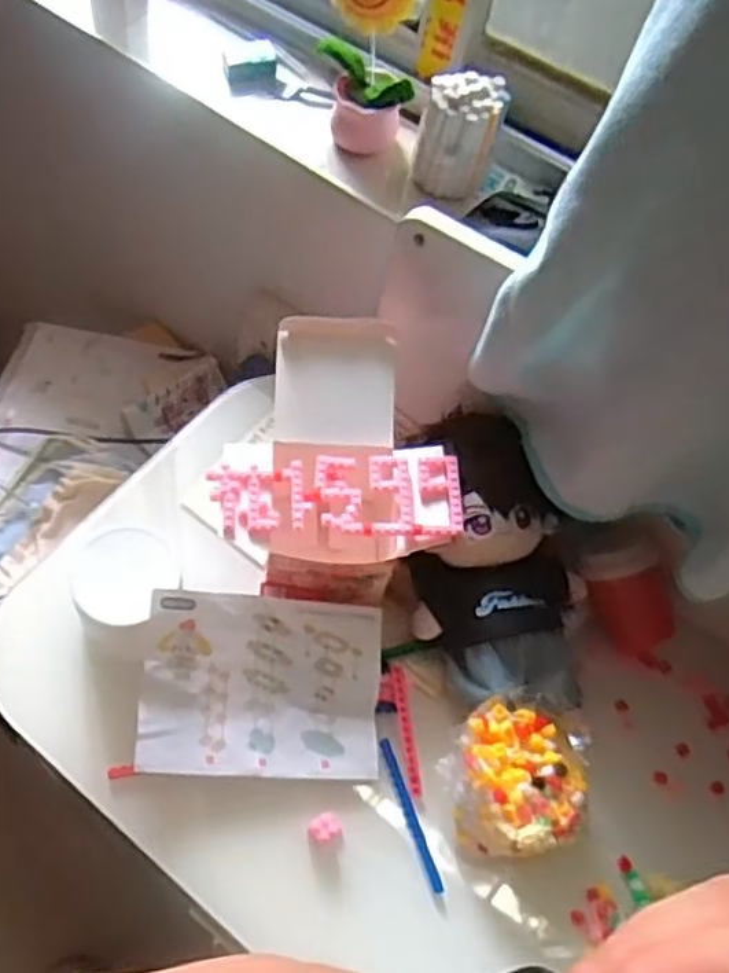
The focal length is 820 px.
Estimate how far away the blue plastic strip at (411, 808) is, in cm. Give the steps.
Endpoints: (382, 738), (439, 897)
Real span ≈ 11.6 cm
Apparent span = sqrt((439 - 382)^2 + (897 - 738)^2) = 169 px
Depth = focal length * real span / apparent span = 820 * 11.6 / 169 = 56.3 cm
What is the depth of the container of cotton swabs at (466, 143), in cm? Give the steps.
Endpoints: (475, 71), (440, 199)
Real span ≈ 10.1 cm
Apparent span = sqrt((475 - 440)^2 + (199 - 71)^2) = 133 px
Depth = focal length * real span / apparent span = 820 * 10.1 / 133 = 62.3 cm
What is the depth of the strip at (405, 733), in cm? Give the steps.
Endpoints: (397, 664), (416, 800)
Real span ≈ 9.7 cm
Apparent span = sqrt((416 - 397)^2 + (800 - 664)^2) = 137 px
Depth = focal length * real span / apparent span = 820 * 9.7 / 137 = 58.1 cm
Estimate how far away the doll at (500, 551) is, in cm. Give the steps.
Endpoints: (476, 411), (474, 707)
Real span ≈ 21.9 cm
Apparent span = sqrt((476 - 474)^2 + (707 - 411)^2) = 296 px
Depth = focal length * real span / apparent span = 820 * 21.9 / 296 = 60.7 cm
